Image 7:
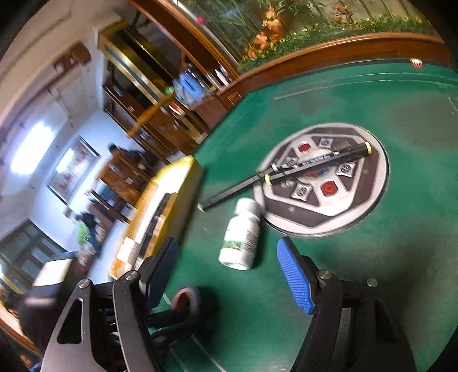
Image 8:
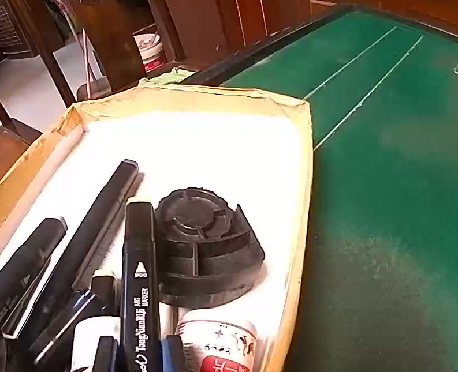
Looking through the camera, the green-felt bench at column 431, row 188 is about nine inches away.
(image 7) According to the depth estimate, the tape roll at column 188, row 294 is seven inches from the camera.
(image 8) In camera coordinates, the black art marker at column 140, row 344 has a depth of four inches.
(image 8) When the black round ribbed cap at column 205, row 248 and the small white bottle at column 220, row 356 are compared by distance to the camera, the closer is the small white bottle.
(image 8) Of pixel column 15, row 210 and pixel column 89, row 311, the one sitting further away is pixel column 15, row 210.
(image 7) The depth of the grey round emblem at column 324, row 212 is seven inches.
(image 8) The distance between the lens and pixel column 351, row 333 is six inches.
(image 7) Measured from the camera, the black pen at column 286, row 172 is nine inches away.
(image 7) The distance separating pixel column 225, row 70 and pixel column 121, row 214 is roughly fifty-eight inches.
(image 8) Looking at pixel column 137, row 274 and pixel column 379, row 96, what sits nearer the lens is pixel column 137, row 274.
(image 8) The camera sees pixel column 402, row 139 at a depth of eleven inches.
